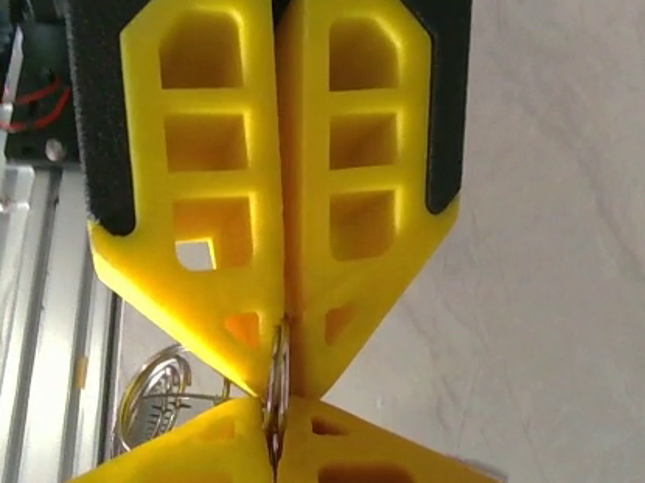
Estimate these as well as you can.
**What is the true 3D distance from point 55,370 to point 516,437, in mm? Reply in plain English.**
About 287 mm apart.

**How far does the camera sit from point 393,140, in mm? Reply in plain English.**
Approximately 87 mm.

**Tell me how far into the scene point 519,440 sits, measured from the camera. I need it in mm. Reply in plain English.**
400 mm.

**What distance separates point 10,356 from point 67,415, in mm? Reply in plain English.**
It comes to 51 mm.

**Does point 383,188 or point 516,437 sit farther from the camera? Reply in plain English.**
Point 516,437 is further.

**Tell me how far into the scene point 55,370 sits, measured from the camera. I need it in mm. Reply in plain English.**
Maybe 356 mm.

